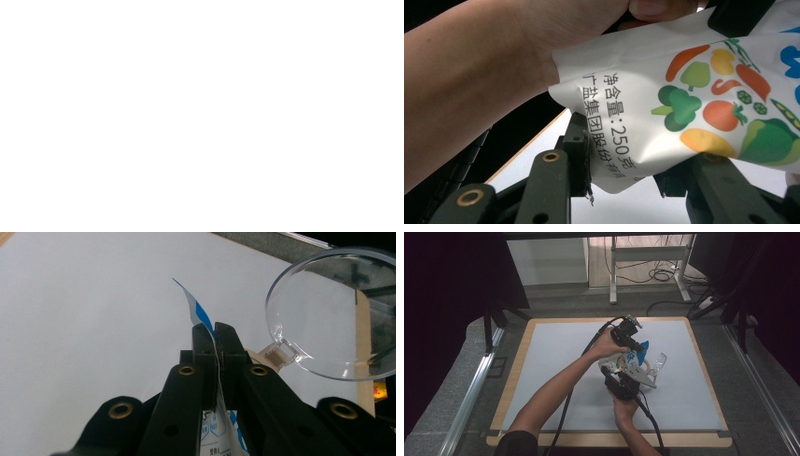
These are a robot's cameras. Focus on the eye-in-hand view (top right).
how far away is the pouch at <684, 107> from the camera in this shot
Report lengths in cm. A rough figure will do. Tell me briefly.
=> Estimated at 7 cm.
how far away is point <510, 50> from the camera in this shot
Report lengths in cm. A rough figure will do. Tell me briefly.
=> Estimated at 13 cm.
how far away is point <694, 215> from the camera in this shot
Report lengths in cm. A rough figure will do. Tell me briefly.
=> Estimated at 7 cm.
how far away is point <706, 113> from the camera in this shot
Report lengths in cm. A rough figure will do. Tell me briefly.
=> Estimated at 7 cm.
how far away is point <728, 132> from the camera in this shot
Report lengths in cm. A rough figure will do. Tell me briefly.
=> Estimated at 7 cm.
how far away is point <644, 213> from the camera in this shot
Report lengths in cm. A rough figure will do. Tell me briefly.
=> Estimated at 21 cm.
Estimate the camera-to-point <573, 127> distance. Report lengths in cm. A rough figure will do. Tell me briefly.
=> 9 cm, roughly.
